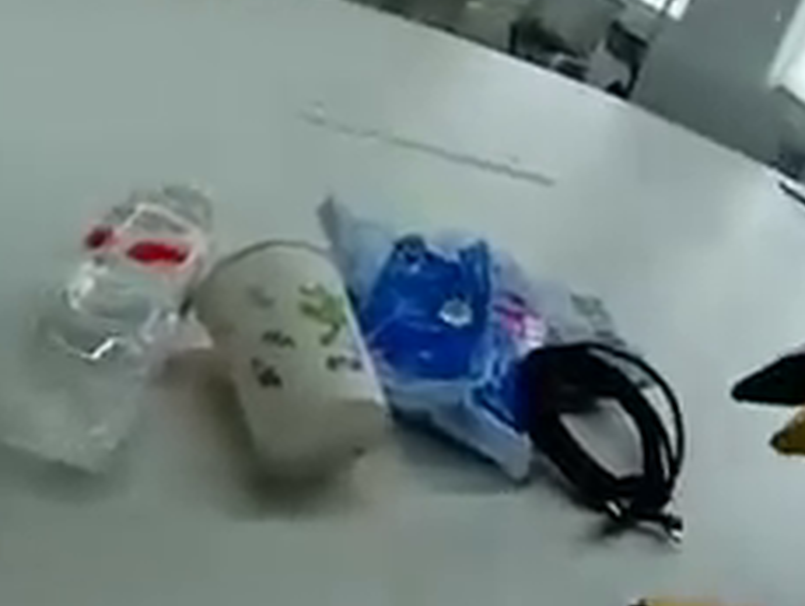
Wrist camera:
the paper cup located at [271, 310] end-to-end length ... 0.10 metres.
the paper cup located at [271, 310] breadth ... 0.05 metres.
